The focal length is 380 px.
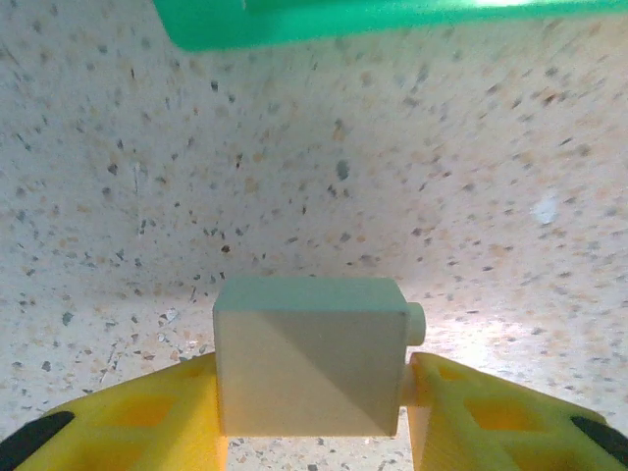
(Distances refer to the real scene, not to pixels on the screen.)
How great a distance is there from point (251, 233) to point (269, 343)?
0.043 meters

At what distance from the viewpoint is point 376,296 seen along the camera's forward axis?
0.084 metres

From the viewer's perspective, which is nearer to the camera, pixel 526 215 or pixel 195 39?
pixel 195 39

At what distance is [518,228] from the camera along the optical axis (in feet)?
0.381

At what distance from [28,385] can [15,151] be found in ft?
0.242

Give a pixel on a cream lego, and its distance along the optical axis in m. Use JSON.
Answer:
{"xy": [309, 363], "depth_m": 0.079}

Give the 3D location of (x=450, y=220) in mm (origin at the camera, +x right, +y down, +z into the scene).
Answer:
(41, -4, 115)

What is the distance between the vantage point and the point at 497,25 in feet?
0.334

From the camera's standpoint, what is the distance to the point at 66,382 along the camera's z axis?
122 millimetres

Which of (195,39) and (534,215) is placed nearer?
(195,39)

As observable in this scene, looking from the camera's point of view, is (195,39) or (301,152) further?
(301,152)

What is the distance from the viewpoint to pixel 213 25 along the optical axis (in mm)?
68

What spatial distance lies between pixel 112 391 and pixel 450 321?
9.7 cm

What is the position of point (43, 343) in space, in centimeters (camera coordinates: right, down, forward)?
(-8.4, 3.4, 11.8)

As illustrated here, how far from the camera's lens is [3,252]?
0.362 feet

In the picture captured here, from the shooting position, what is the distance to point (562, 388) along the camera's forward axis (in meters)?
0.132

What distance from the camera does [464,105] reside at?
0.106m

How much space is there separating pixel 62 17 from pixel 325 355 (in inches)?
4.16
